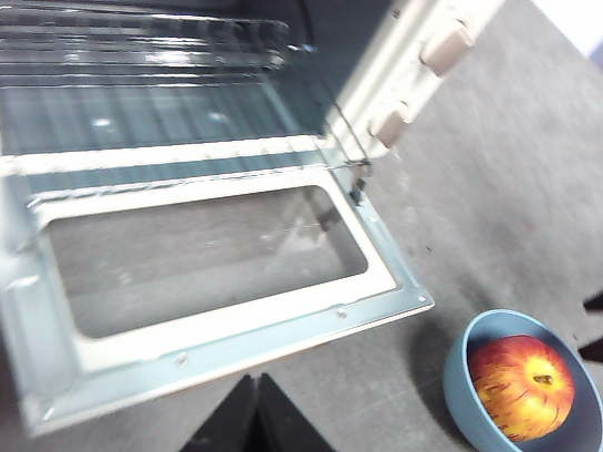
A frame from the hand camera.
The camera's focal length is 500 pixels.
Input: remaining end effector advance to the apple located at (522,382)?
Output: 19.5 centimeters from the fingertips.
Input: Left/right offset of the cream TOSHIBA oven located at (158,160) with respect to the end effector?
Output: It's 7.2 centimeters left.
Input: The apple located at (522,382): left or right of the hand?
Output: My answer: right.
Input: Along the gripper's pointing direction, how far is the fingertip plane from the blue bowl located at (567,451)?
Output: The blue bowl located at (567,451): 18.5 centimeters.
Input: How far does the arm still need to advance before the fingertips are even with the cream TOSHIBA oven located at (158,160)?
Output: About 26.3 centimeters along the axis.
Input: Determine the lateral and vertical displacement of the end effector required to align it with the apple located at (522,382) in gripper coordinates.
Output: Shift 18.3 centimeters right and 12.7 centimeters down.
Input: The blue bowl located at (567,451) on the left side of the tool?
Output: nope
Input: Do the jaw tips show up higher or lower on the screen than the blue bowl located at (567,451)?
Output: The jaw tips are higher in the image.
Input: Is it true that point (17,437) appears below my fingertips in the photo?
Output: Yep.
